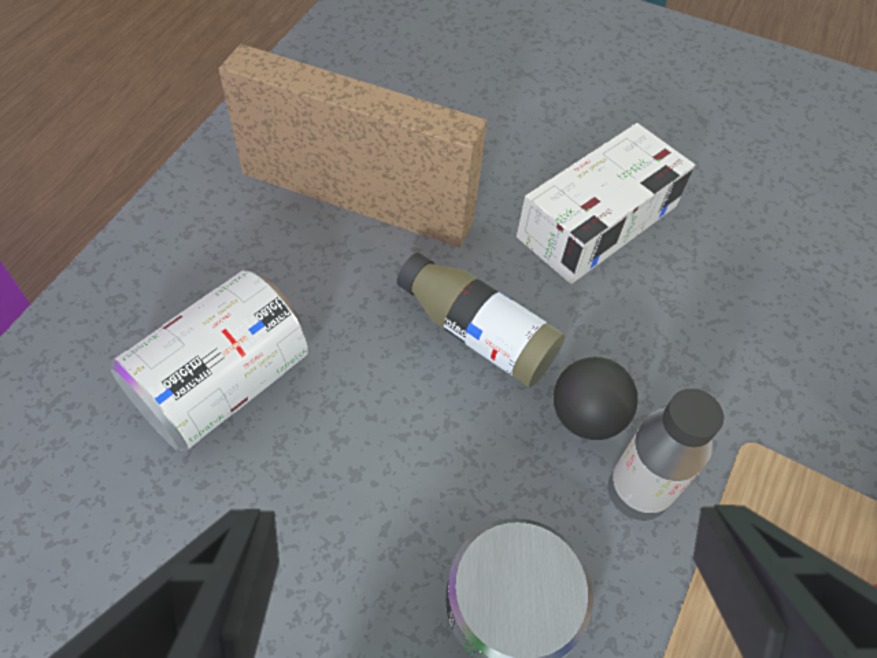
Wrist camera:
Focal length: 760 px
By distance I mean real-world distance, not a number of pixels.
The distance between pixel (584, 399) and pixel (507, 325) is 7.6 cm.
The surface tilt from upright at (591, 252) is 0 deg.
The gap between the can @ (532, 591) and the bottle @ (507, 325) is 10.1 cm.
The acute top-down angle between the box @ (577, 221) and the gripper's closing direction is 40 deg.
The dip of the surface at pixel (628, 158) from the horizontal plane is 0 deg.
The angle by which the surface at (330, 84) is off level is 0 deg.
